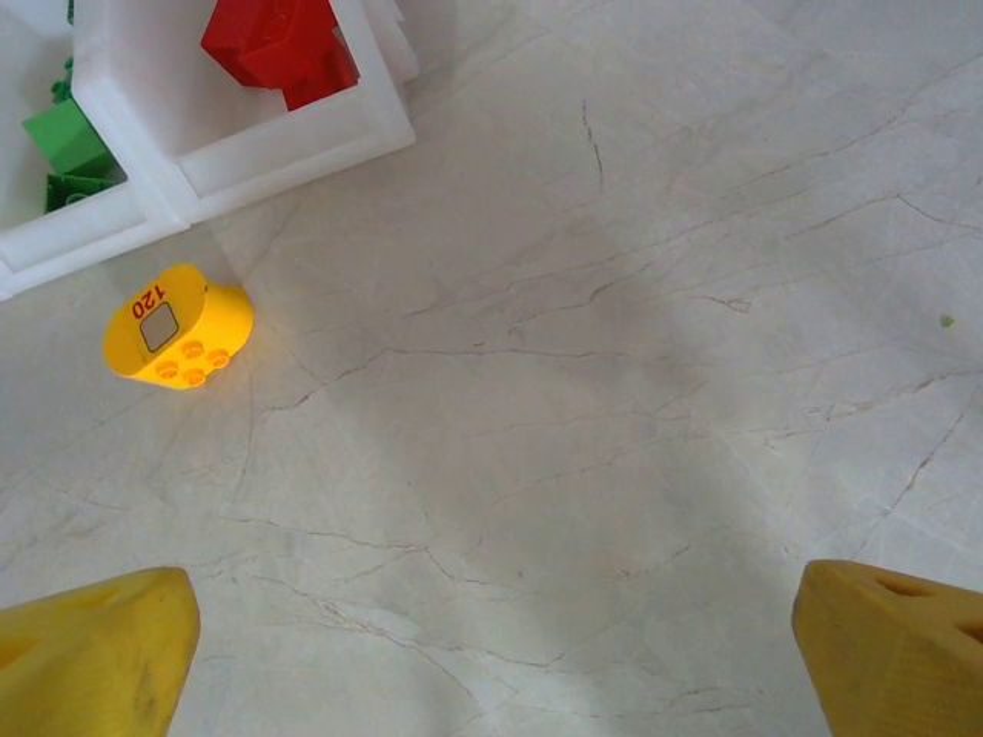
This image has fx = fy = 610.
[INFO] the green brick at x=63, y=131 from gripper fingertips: 360 mm
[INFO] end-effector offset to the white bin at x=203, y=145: Left by 133 mm, then up by 44 mm, then forward by 226 mm
